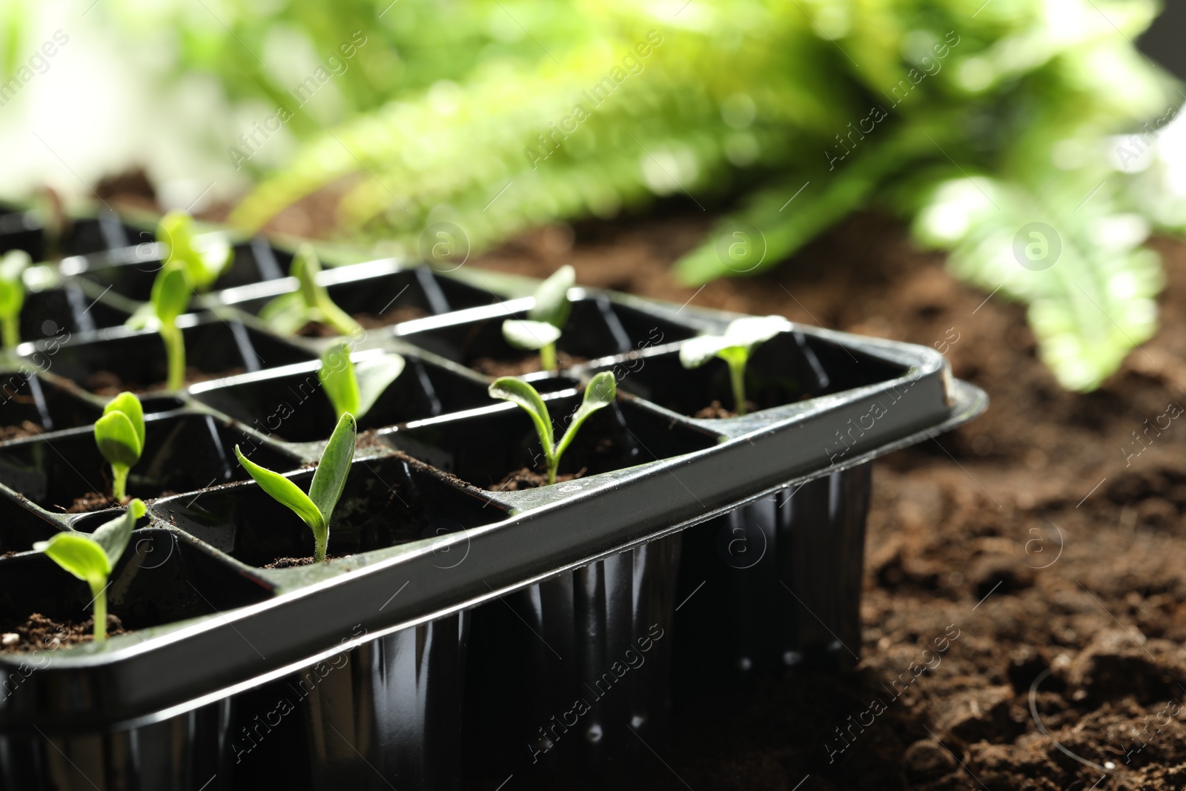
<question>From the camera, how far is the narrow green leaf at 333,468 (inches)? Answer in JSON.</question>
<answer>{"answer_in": 13.1}</answer>
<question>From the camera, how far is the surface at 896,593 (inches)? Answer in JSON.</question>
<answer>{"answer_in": 17.1}</answer>
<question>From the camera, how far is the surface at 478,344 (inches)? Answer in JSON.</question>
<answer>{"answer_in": 17.4}</answer>
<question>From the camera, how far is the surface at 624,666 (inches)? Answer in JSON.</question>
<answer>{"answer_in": 13.9}</answer>
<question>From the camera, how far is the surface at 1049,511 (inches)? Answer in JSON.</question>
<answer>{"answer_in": 18.7}</answer>
